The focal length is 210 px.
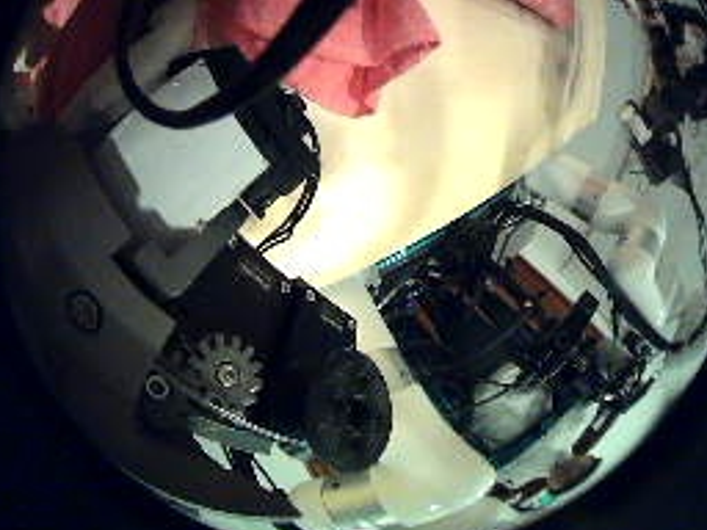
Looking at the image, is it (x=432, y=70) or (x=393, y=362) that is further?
(x=393, y=362)

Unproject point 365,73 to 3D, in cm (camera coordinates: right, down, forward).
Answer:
(0.5, -9.7, 7.7)

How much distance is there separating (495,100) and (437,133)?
7.7 cm

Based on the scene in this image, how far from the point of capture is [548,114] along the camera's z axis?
0.16 m

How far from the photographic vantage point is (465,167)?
17.0cm

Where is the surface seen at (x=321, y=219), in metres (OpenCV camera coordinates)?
(-0.024, -0.033, 0.156)

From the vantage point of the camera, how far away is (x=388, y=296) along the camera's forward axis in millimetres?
425

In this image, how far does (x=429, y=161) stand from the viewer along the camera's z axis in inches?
5.86

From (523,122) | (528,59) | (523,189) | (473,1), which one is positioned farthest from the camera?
(523,189)

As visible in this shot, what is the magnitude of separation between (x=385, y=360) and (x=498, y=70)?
282 mm

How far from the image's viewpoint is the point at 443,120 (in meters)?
0.12

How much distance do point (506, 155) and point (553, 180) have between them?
7.64 inches

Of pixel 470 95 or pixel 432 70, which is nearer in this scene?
pixel 432 70

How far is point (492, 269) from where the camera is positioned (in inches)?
11.81

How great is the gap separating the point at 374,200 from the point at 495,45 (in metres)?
0.17

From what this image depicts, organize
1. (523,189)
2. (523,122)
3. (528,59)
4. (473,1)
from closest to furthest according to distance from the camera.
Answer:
(473,1), (528,59), (523,122), (523,189)

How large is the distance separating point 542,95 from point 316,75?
0.28 meters

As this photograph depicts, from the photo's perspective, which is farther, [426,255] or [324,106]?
[426,255]

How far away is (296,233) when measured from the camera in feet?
0.52

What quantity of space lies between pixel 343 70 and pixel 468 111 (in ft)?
0.38

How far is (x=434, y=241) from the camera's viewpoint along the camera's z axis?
1.124 ft

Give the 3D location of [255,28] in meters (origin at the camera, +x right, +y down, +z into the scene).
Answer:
(-0.049, -0.096, 0.046)

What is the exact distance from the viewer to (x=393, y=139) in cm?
12.2
